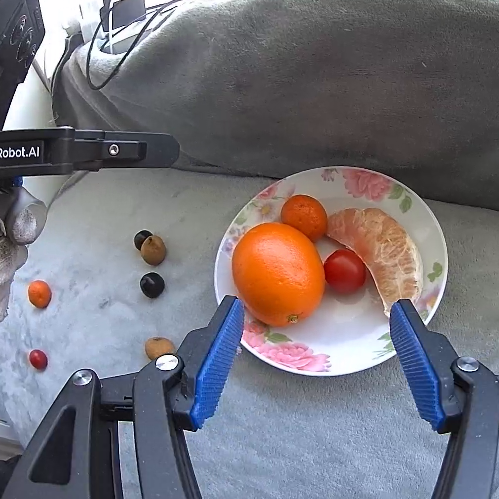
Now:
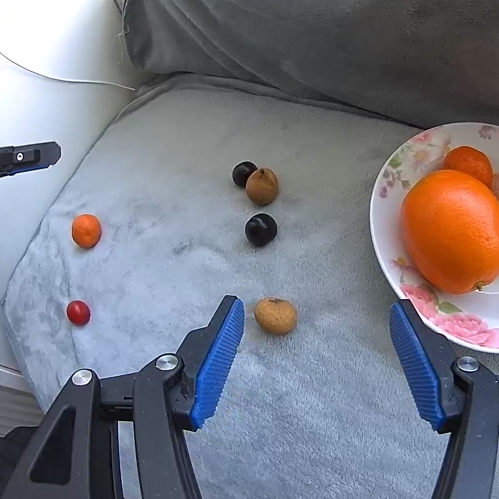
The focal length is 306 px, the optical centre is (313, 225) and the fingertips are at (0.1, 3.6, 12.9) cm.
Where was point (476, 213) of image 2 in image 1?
[271, 259]
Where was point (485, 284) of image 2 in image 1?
[299, 316]
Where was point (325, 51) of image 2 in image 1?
[191, 128]
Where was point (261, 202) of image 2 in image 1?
[153, 263]
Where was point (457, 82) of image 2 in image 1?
[295, 135]
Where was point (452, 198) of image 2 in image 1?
[256, 248]
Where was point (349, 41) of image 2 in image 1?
[201, 120]
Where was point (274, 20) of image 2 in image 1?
[150, 109]
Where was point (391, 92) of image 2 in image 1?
[249, 154]
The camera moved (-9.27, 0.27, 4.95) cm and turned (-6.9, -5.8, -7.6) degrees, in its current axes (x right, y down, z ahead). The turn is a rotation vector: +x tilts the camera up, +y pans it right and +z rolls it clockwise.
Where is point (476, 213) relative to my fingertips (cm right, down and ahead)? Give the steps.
In image 1: (271, 259)
Lens distortion: too large to triangulate
Depth by eye ≈ 14.5 cm
Right of the camera ≈ 8.6 cm
Down from the camera ≈ -0.6 cm
Offset = (right, down, depth) - fingertips = (8.6, -0.6, 14.5) - (0.1, 3.6, 12.9) = (8.5, -4.2, 1.6) cm
Would closing now pinch that exact spot? no
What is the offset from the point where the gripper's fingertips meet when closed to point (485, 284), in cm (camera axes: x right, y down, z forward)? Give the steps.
In image 1: (299, 316)
Lens distortion: too large to triangulate
Depth by eye ≈ 15.2 cm
Right of the camera ≈ 9.8 cm
Down from the camera ≈ 3.3 cm
Offset = (right, down, depth) - fingertips = (9.8, 3.3, 15.2) - (0.1, 3.6, 12.9) = (9.7, -0.3, 2.3) cm
Would closing now pinch that exact spot? no
